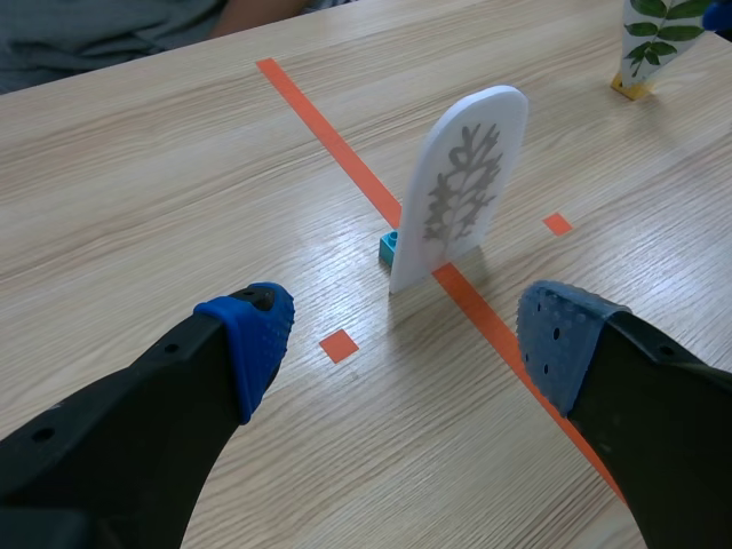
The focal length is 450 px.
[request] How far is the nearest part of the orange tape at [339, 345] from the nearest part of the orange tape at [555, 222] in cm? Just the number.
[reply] 19.0
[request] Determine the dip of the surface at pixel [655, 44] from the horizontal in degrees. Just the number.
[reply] 77
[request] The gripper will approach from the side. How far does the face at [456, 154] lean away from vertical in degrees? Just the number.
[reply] 3
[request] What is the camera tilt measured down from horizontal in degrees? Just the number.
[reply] 59
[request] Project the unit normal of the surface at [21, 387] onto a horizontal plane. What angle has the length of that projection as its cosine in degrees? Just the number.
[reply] 90
